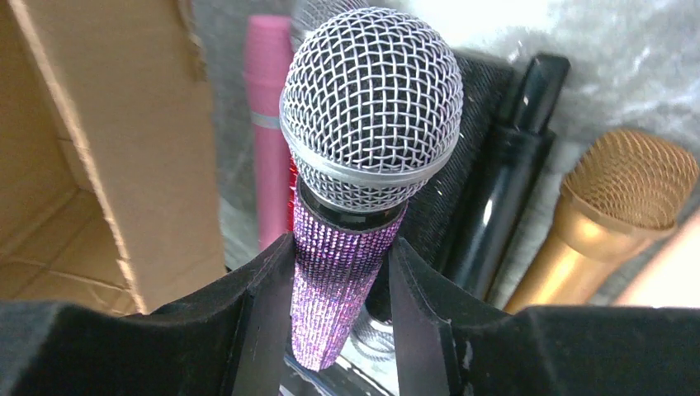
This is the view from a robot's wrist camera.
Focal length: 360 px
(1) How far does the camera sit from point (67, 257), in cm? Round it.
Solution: Looks like 31 centimeters.
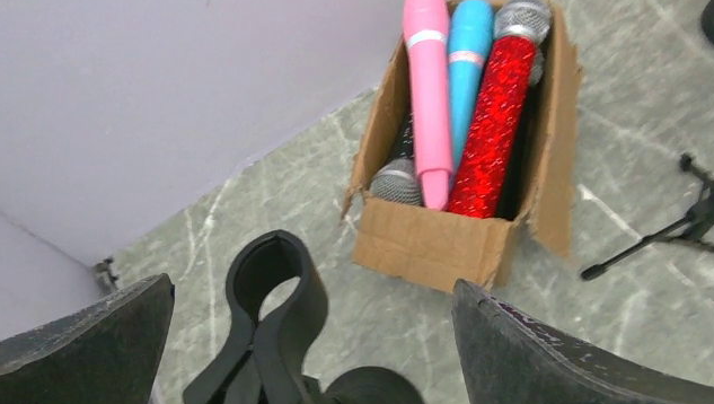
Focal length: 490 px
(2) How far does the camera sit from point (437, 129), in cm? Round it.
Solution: Looks like 43 centimeters.
